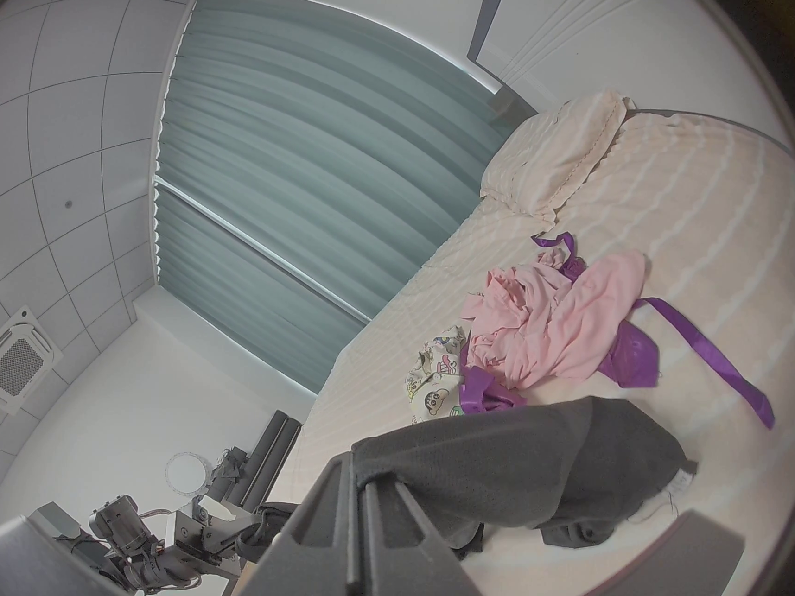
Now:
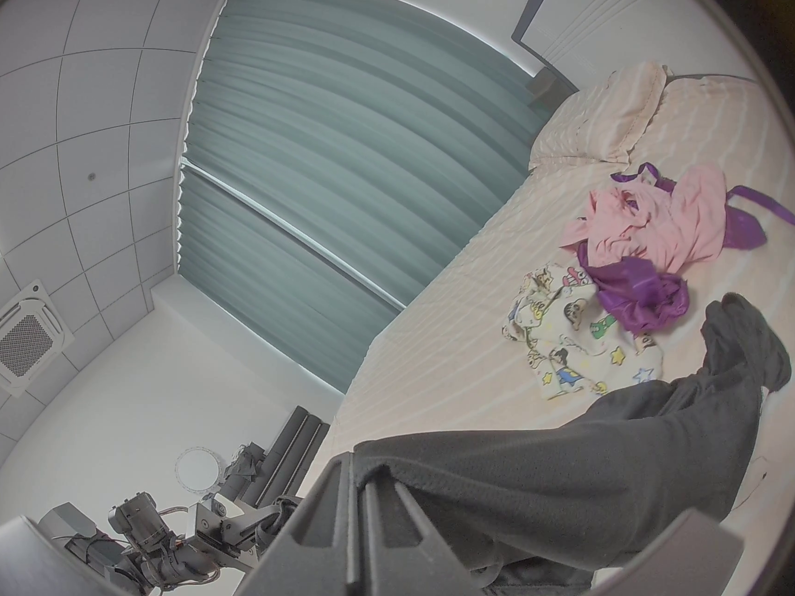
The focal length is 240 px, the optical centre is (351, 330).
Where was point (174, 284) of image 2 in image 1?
[155, 295]
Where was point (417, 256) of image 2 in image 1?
[379, 274]
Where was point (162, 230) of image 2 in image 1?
[140, 245]
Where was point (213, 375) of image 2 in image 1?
[196, 383]
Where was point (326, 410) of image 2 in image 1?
[303, 414]
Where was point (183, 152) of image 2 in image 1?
[156, 171]
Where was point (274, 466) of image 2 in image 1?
[256, 468]
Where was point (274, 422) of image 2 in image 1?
[255, 426]
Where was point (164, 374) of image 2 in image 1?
[150, 384]
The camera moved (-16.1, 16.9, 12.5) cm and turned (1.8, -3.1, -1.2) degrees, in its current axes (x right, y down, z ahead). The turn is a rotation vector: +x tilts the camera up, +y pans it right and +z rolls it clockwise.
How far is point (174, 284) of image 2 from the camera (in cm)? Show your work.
Match in image 1: (155, 295)
Lens distortion: too large to triangulate
Depth by eye ~ 271.2 cm
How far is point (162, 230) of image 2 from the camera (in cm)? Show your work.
Match in image 1: (140, 245)
Lens distortion: too large to triangulate
Depth by eye ~ 215.5 cm
